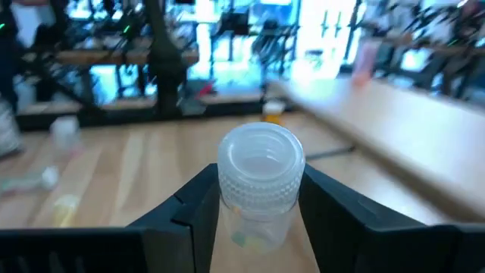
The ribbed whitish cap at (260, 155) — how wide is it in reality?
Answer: 3.0 centimetres
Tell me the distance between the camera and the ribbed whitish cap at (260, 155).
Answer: 8.8 centimetres
